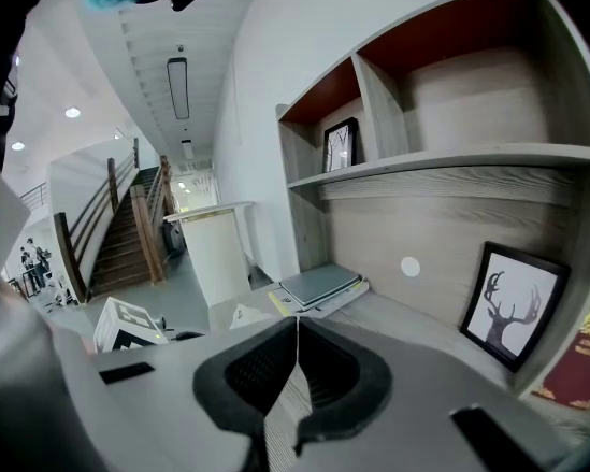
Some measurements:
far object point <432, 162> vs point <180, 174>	Point <180, 174>.
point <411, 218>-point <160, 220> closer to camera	Point <411, 218>.
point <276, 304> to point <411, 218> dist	16.0in.
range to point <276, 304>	17.3in.
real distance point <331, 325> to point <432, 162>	10.0in.
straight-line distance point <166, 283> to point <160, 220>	52.8in.
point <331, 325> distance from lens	3.6in.
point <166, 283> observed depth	90.5in.
